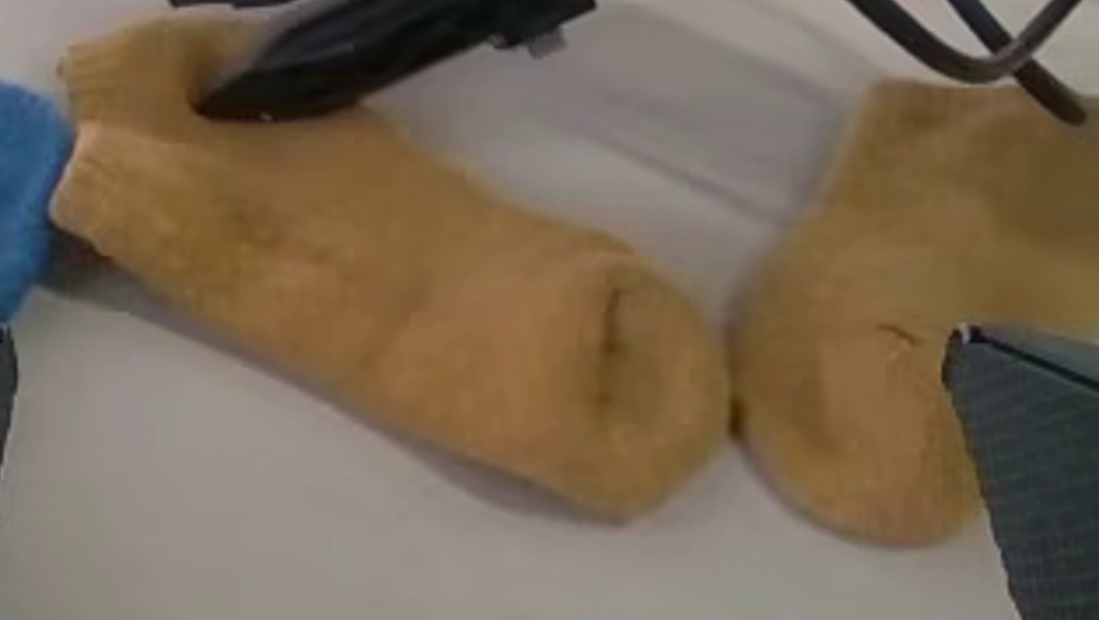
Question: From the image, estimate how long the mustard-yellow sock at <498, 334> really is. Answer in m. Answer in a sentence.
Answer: It's about 0.164 m long.

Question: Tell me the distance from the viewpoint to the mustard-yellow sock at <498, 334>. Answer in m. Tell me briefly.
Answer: Around 0.270 m.

